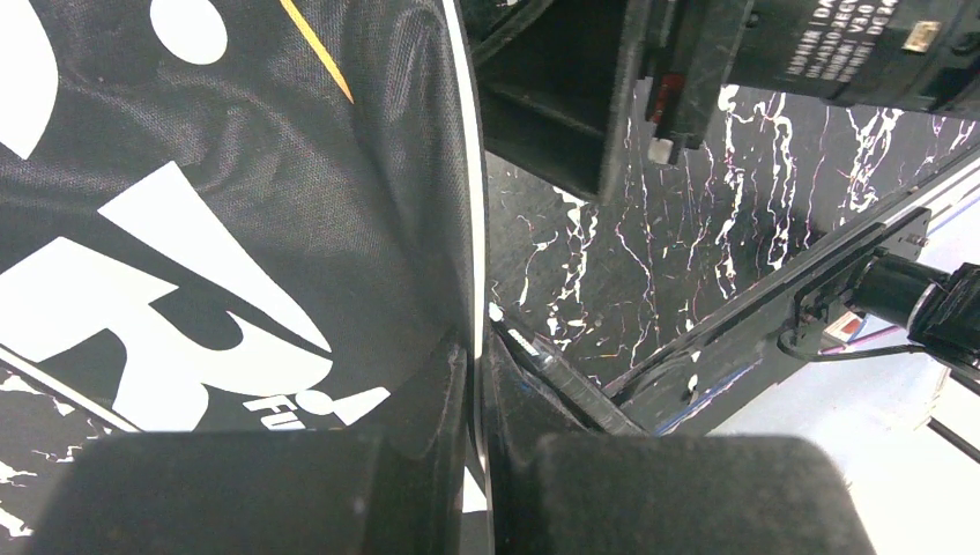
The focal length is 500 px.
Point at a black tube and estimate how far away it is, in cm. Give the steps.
Position in the image: (896, 280)
Edges: (886, 321), (910, 261)
Apparent span = √((910 - 886)² + (321 - 261)²) = 65 px
True span ≈ 6.1 cm
Depth = focal length × true span / apparent span = 500 × 6.1 / 65 = 46.9 cm
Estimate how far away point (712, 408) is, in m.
0.488
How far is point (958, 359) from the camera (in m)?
0.415
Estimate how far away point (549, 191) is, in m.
0.287
